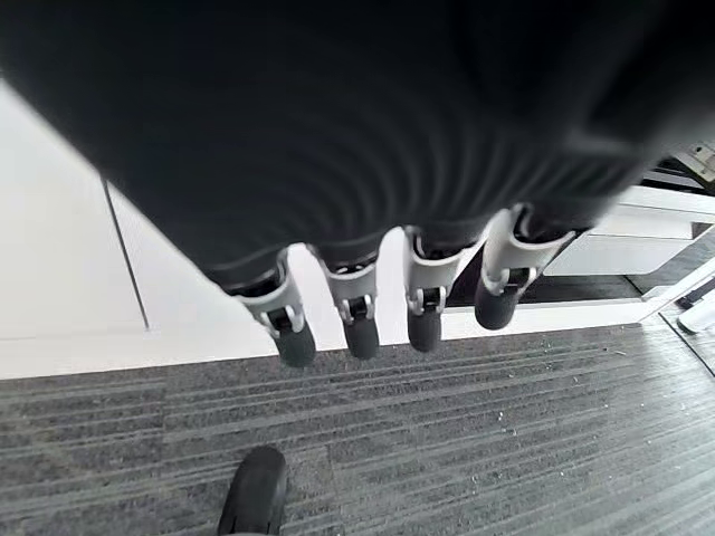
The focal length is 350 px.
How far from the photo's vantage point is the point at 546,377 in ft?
2.762

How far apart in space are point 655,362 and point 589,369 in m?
0.285

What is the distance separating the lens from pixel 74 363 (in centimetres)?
55.4

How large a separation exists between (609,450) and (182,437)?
89.2 centimetres

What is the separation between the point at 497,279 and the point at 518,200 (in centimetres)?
4.6

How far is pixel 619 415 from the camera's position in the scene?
34.15 inches

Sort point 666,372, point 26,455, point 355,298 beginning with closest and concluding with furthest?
1. point 355,298
2. point 26,455
3. point 666,372

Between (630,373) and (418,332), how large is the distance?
1080mm

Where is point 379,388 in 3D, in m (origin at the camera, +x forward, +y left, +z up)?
(0.673, -0.028, -0.193)

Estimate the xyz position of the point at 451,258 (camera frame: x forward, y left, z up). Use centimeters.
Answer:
(11.4, -2.8, 1.0)

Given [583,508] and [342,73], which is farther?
[583,508]

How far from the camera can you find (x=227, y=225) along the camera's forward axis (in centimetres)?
6.3

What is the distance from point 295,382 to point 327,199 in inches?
23.85

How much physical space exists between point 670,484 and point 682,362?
416 millimetres

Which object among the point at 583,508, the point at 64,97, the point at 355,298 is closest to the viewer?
the point at 64,97

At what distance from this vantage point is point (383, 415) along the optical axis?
0.650m

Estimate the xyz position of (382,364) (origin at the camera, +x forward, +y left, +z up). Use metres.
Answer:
(0.700, -0.036, -0.154)

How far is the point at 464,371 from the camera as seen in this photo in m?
0.763

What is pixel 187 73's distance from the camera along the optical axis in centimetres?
4.3

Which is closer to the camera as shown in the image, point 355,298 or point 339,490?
point 355,298

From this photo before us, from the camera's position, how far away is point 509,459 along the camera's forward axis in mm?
699

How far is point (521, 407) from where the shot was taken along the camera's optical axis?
2.532ft

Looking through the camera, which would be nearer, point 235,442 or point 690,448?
point 235,442
